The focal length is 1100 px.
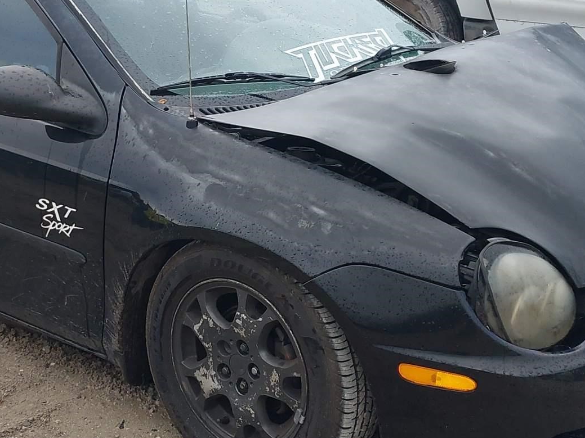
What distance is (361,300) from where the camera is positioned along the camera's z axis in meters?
2.80

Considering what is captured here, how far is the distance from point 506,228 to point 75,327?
1.38m

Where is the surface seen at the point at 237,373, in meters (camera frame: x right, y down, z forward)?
(-0.16, 0.43, 3.09)

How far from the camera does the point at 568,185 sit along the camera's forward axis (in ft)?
10.1

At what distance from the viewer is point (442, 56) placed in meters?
3.74

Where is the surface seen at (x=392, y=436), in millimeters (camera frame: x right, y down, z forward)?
(251, 557, 2888)

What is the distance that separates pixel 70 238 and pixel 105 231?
0.50 ft

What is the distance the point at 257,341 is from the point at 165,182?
516 millimetres

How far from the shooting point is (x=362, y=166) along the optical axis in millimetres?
2989

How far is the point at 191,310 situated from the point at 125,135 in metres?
0.55

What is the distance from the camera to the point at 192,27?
3578mm

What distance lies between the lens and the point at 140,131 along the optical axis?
319 cm

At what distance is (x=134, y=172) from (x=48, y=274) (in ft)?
1.67

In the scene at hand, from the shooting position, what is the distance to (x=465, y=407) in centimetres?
279

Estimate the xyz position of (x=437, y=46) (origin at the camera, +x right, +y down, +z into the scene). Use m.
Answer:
(0.52, -0.63, 4.06)

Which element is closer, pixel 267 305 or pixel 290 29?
pixel 267 305

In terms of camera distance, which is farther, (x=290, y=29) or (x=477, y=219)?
(x=290, y=29)

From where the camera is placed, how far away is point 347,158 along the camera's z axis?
3.01 meters

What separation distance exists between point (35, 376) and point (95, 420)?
0.38 m

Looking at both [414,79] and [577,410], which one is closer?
[577,410]

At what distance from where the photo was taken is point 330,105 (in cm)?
321
